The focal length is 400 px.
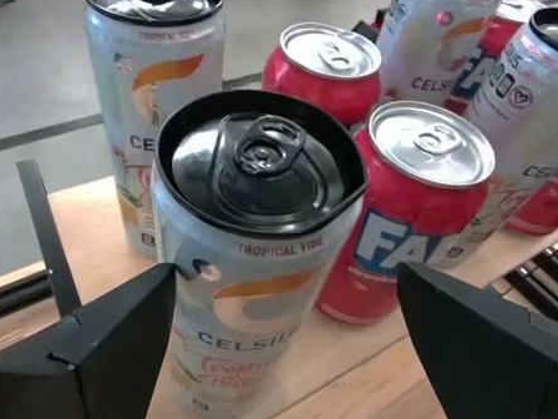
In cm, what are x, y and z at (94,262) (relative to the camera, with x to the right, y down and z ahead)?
(-11.6, 3.3, 24.5)

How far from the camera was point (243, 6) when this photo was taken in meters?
2.804

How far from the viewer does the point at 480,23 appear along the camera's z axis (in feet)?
0.748

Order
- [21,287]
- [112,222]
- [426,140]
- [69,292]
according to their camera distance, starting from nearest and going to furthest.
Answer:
[426,140]
[69,292]
[112,222]
[21,287]

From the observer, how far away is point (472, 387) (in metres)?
0.079

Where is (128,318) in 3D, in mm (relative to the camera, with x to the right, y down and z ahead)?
(-28, 20, 73)

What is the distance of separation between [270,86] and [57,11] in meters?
2.738

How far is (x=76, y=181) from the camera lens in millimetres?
1540

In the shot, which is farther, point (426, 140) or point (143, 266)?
point (143, 266)

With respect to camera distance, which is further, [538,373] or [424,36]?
[424,36]

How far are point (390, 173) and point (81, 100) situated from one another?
2.021 meters

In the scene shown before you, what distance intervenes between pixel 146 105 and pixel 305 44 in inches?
3.88

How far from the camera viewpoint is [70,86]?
190.4cm

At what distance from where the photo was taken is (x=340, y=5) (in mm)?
3081

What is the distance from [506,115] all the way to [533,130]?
1.4cm

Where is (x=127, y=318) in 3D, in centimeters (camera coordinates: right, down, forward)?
(-2.8, 2.0, 7.3)

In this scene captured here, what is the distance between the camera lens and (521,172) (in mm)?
216

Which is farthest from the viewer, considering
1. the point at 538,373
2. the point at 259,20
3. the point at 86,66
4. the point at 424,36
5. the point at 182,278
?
the point at 259,20

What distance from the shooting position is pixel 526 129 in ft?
0.658

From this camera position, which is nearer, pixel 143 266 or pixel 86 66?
pixel 143 266

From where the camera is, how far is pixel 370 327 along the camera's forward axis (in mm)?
251

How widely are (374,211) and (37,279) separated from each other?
33.7cm

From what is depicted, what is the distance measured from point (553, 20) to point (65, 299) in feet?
0.906
